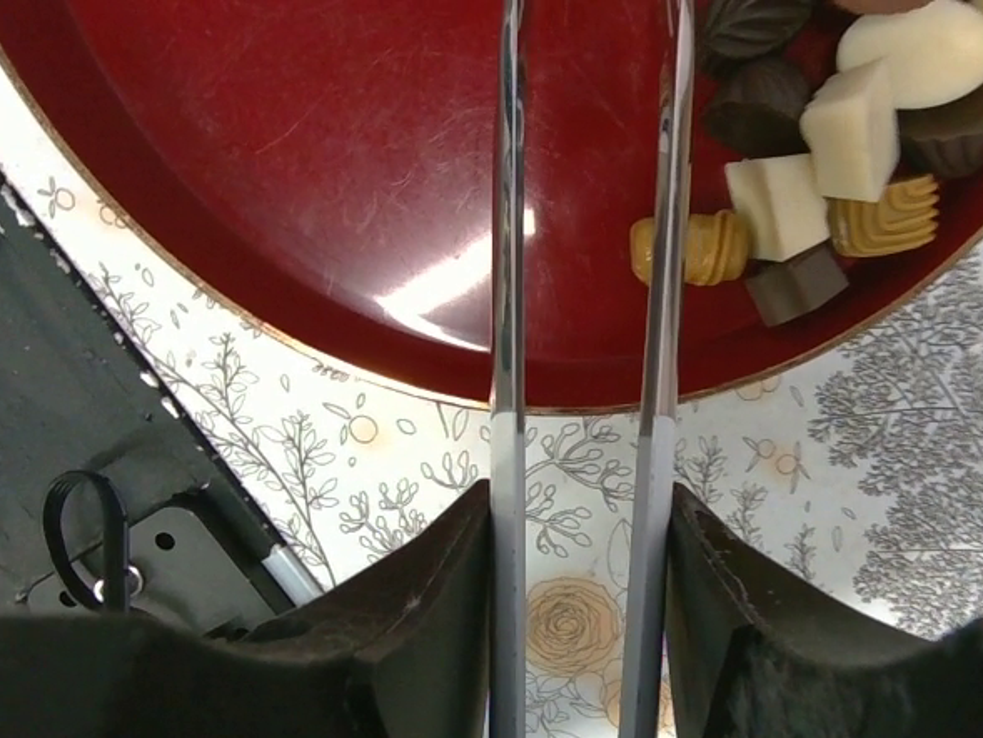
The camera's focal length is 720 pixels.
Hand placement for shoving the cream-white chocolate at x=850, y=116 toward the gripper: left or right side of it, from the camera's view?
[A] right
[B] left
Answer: [A] right
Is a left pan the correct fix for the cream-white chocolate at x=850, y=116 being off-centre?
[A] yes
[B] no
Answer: [B] no
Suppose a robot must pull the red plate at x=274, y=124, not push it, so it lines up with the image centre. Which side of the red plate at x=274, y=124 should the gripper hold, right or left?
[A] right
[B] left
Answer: [A] right
